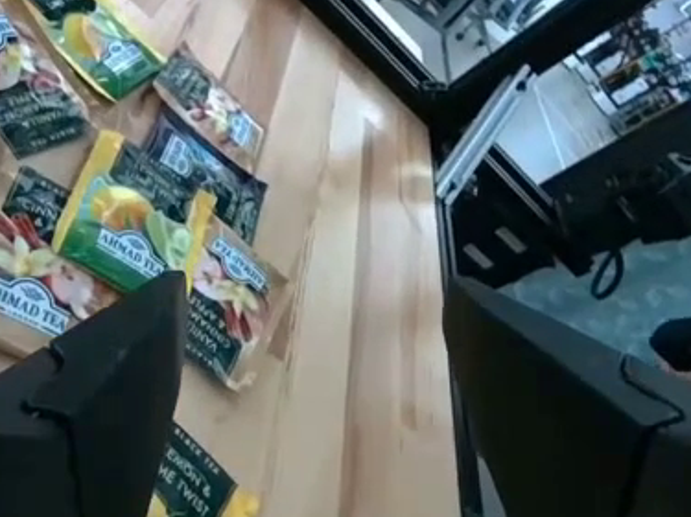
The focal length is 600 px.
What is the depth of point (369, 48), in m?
0.573
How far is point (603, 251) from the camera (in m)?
0.692
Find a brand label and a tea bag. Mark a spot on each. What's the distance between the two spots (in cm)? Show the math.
Brand label: pixel (19, 297), depth ≈ 20.7 cm
Tea bag: pixel (183, 151), depth ≈ 31.1 cm
Offset across the image ≈ 7.2 cm
Depth offset = 31.1 - 20.7 = 10.4 cm
Straight-line distance = √(offset across the image² + depth offset²) = √(7.2² + 10.4²) = 12.6 cm
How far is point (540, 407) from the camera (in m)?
0.077
